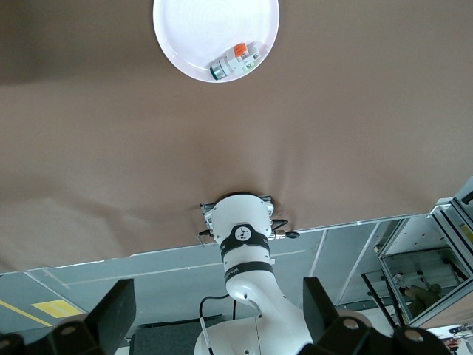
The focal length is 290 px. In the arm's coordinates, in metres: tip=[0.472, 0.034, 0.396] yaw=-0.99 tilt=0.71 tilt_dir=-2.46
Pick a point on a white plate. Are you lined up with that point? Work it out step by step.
White plate: at (196, 29)
Going straight down, the gripper lands at: (204, 27)
Error right in the picture ≈ -0.013 m
Error up in the picture ≈ -0.003 m
Picture right, in the arm's axes = (cos(yaw), sin(yaw)) = (cos(-0.99), sin(-0.99)) = (0.549, -0.836)
Picture up, in the arm's axes = (-sin(yaw), cos(yaw)) = (0.836, 0.549)
Move = error right × picture right + error up × picture up = -0.013 × (0.549, -0.836) + (-0.003) × (0.836, 0.549) = (-0.010, 0.009) m
Goal = tip + move = (0.472, 0.034) + (-0.010, 0.009) = (0.462, 0.043) m
Distance to move = √((-0.010)² + 0.009²) = 0.013 m
Lined up (within 0.02 m)? 0.013 < 0.02, so yes
